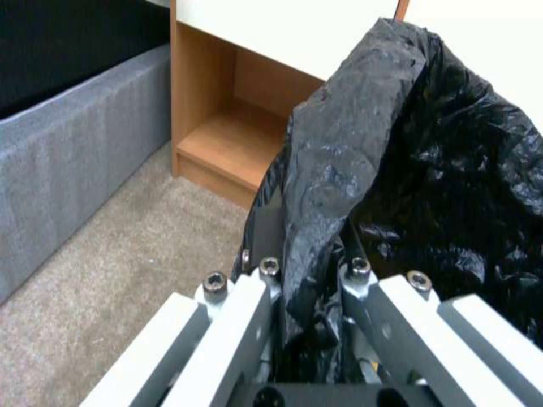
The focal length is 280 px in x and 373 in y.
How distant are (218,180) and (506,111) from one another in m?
0.544

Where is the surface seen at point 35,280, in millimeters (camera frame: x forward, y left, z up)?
(442, 378, -94)

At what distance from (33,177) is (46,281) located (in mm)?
133

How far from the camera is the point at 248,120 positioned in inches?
30.48

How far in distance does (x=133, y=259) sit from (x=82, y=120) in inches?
7.74

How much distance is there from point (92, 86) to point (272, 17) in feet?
1.083

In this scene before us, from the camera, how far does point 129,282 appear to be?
0.476 metres

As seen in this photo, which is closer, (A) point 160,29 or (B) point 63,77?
(B) point 63,77

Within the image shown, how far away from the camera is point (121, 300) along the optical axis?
454 mm

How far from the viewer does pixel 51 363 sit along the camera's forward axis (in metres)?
0.381

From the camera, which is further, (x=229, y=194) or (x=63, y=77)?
(x=229, y=194)

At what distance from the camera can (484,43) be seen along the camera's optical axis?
0.391 m

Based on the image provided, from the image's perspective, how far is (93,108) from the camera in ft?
1.566

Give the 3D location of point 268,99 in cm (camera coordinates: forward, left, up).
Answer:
(82.9, 0.4, 23.1)

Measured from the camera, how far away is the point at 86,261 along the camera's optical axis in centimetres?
48.2

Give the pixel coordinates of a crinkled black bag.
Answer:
(440, 169)

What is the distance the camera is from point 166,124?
0.711 m

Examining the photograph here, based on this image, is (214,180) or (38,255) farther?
(214,180)
